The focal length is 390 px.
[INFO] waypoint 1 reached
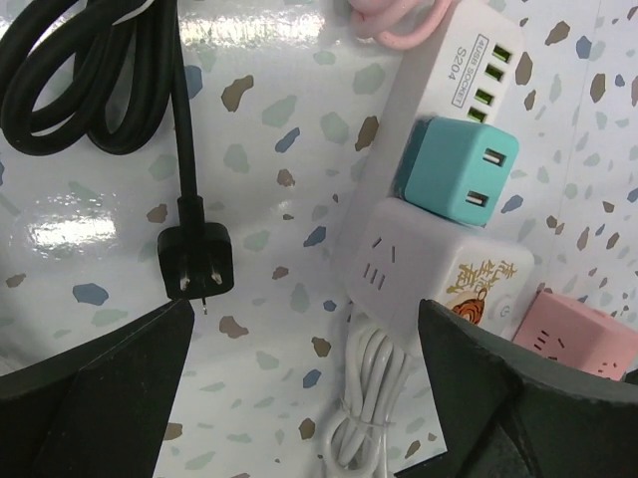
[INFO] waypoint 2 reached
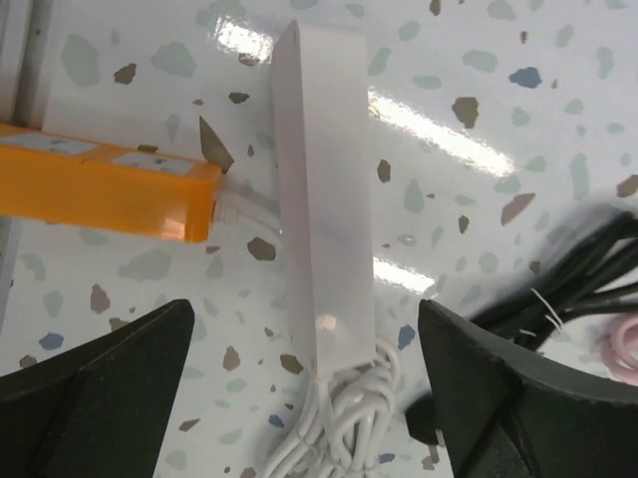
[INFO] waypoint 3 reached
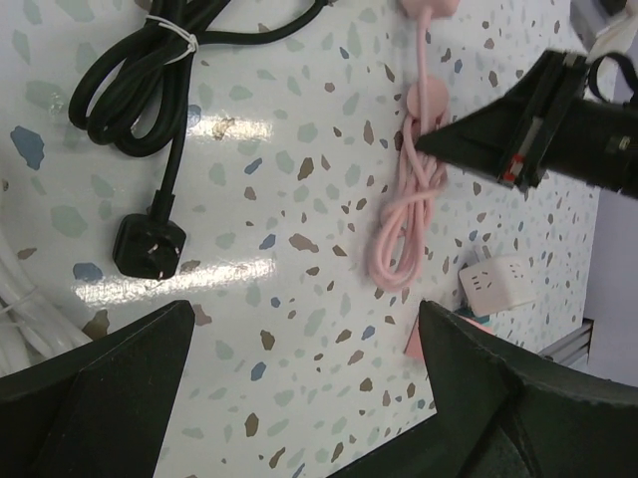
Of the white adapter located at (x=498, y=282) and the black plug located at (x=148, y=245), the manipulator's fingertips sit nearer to the black plug.
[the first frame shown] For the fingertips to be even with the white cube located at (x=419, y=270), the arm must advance 1.5 centimetres.
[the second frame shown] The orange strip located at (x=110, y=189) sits 10.3 centimetres from the gripper's fingertips.
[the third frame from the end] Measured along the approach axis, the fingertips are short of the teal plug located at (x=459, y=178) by 4.3 centimetres.
